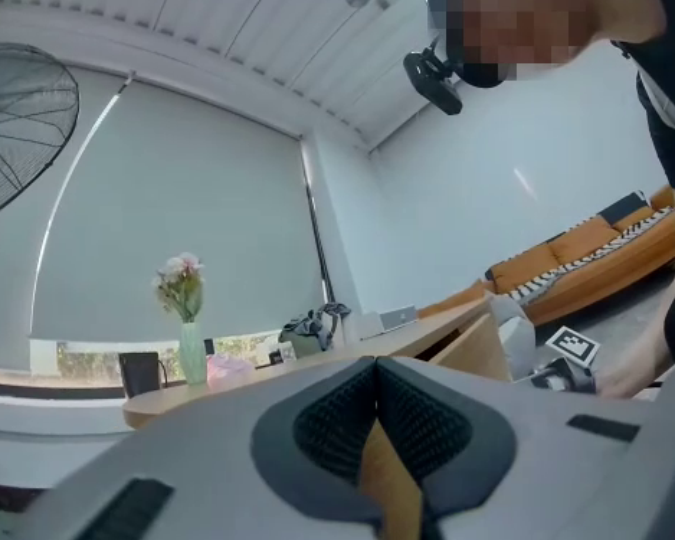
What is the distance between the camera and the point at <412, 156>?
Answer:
220cm
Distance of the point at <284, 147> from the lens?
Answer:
193cm
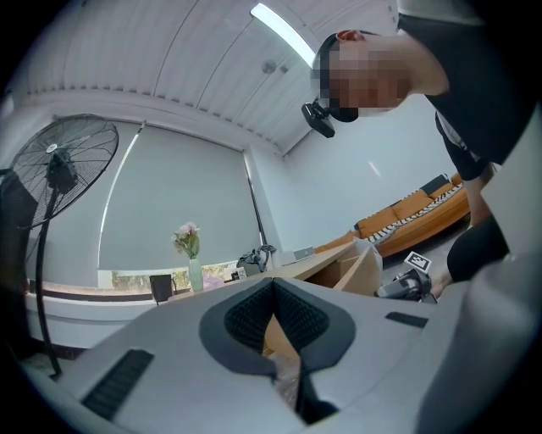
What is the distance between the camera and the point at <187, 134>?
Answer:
154cm
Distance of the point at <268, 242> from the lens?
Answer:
165cm
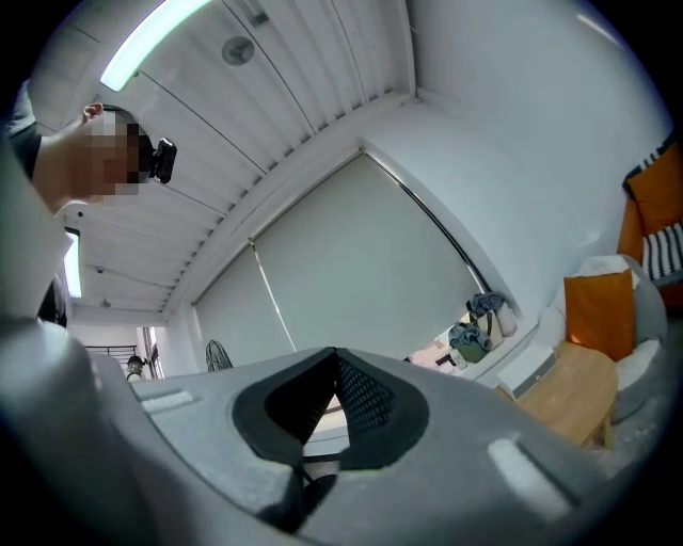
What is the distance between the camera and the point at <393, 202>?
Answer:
139cm
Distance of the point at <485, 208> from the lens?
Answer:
92cm
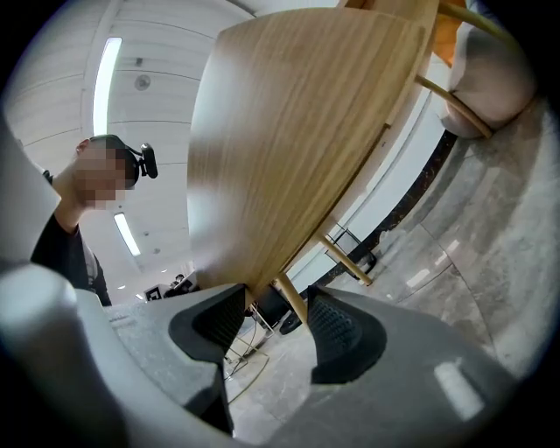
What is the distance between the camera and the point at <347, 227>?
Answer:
95cm
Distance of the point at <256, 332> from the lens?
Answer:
102cm
